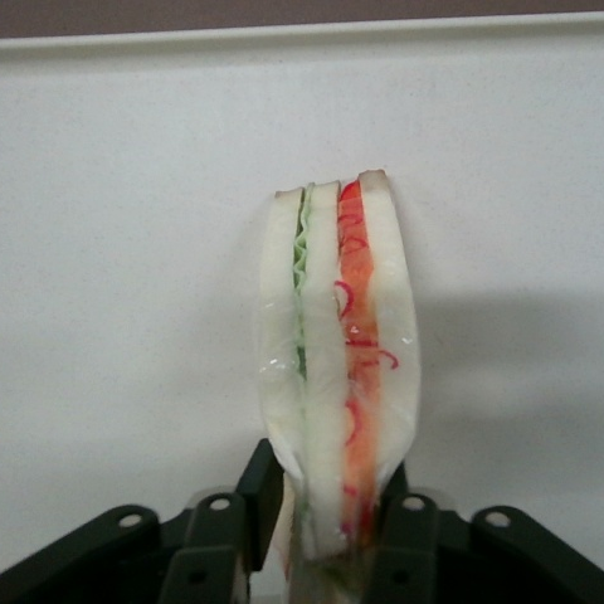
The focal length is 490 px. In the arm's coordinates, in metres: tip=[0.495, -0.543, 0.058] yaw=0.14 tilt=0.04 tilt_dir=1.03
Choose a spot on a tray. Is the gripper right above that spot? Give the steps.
Tray: at (573, 160)
Where the gripper would land: (332, 464)
Offset right in the image ≈ 0.099 m
Offset up in the image ≈ 0.107 m
Image right, in the arm's axes = (cos(yaw), sin(yaw)) = (cos(0.14), sin(0.14)) = (0.990, 0.140)
Image up, in the arm's axes = (-sin(yaw), cos(yaw)) = (-0.140, 0.990)
Move = offset right × image right + offset up × image up = 0.099 × (0.990, 0.140) + 0.107 × (-0.140, 0.990) = (0.083, 0.120) m
New position = tip + move = (0.495, -0.543) + (0.083, 0.120) = (0.578, -0.423) m
Distance to move = √(0.083² + 0.120²) = 0.146 m
Lined up (within 0.02 m)? 0.146 ≥ 0.02, so no
